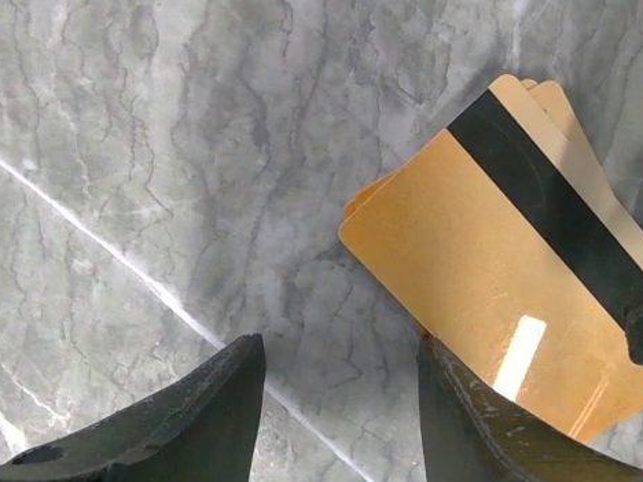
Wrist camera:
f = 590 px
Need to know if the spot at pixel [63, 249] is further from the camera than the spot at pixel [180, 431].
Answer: Yes.
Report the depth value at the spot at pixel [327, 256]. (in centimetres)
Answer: 14.8 cm, roughly.
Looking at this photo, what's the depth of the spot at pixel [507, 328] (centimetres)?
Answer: 14.2 cm, roughly.
